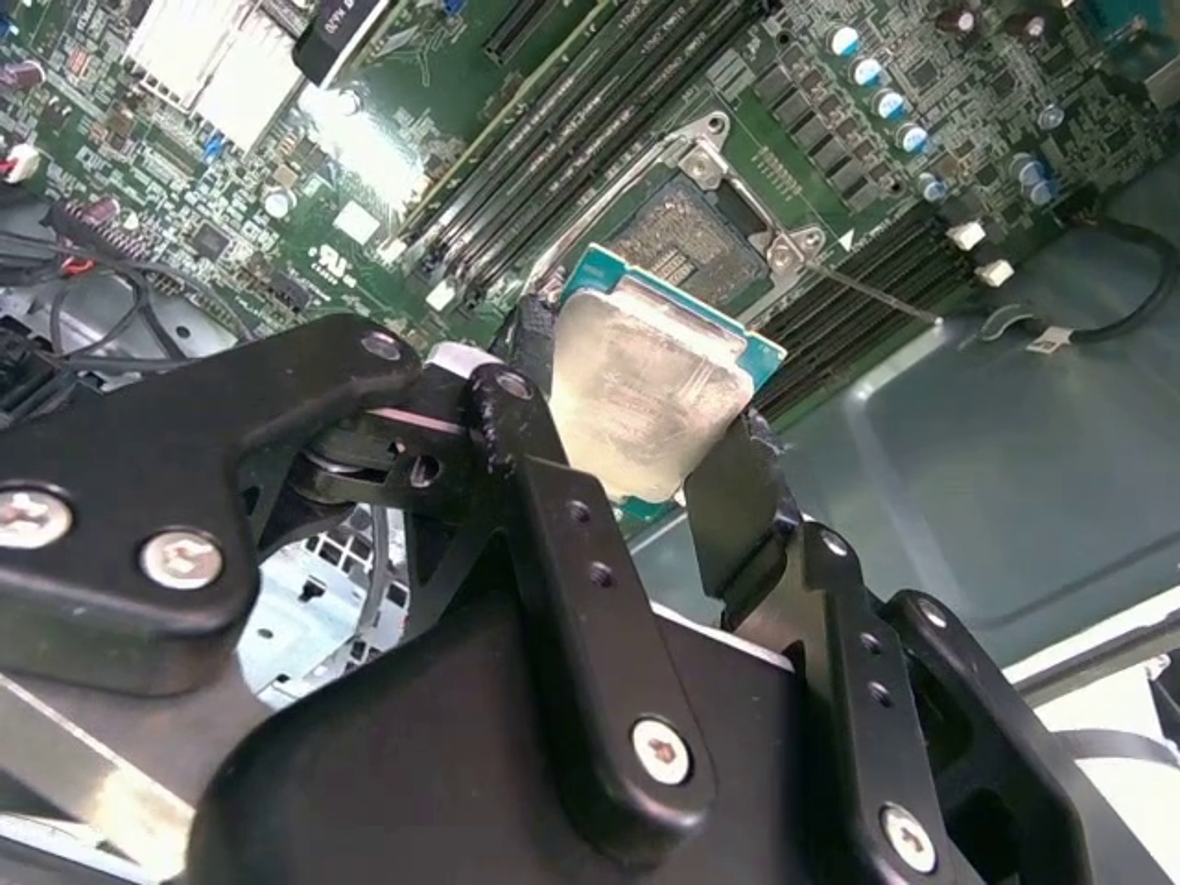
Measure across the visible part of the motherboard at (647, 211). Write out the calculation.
Real size ≈ 35.7 cm
Edge pixels: (72, 211), (1053, 211)
Size in pixels = 1053 − 72 = 981 px
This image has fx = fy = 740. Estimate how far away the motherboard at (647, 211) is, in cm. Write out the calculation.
Distance = focal length × real size ÷ size in pixels = 740 × 35.7 ÷ 981 = 26.9 cm
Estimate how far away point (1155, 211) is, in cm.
24.0
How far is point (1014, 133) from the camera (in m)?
0.246
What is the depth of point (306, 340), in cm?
9.8
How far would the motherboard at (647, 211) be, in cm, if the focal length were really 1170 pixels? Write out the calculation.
Distance = focal length × real size ÷ size in pixels = 1170 × 35.7 ÷ 981 = 42.6 cm
